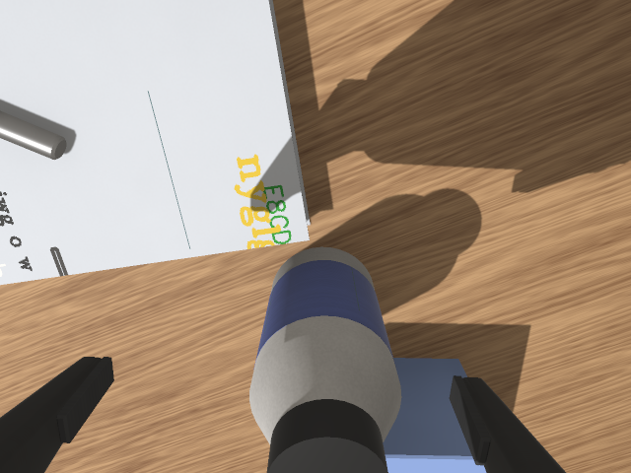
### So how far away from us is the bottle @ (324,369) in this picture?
Approx. 12.2 cm

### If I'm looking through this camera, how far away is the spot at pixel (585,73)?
Approx. 17.1 cm

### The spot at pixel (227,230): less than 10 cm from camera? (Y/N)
N

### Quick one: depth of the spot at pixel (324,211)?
Approx. 19.0 cm

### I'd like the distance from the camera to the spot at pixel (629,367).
Approx. 21.6 cm

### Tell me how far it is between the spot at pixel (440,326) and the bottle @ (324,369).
Approx. 10.3 cm

